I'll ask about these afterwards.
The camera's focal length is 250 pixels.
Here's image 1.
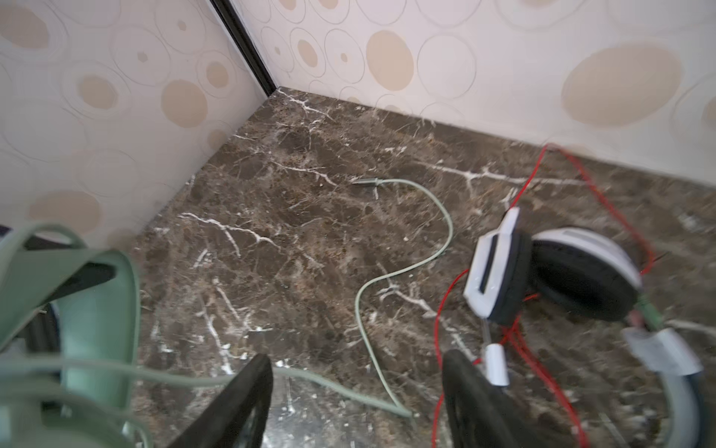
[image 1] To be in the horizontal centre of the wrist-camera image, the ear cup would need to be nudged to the left.
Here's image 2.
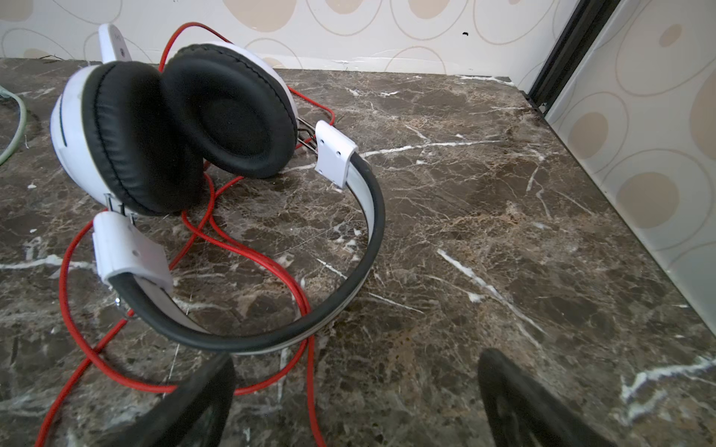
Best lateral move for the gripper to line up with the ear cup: left.
